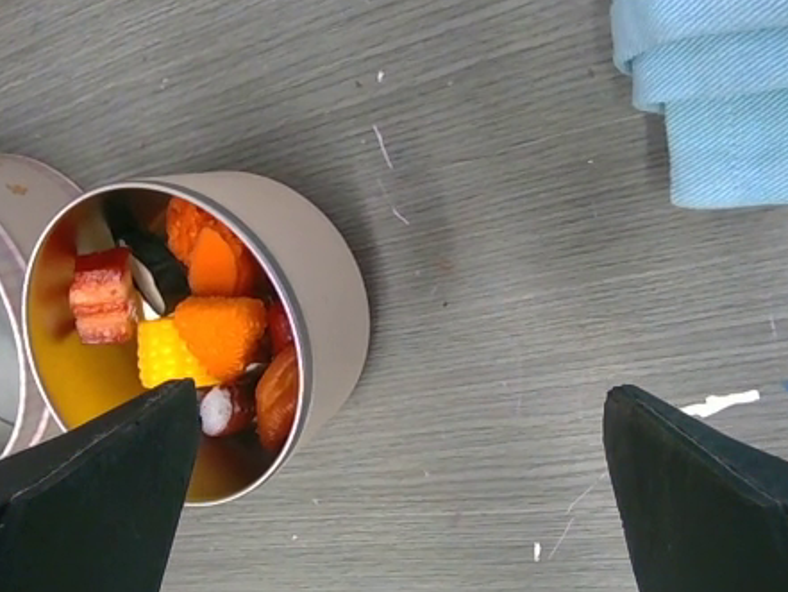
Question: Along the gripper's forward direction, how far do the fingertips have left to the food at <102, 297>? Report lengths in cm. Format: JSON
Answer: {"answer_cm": 8.4}

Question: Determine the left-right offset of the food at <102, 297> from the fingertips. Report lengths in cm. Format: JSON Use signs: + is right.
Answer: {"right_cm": -10.8}

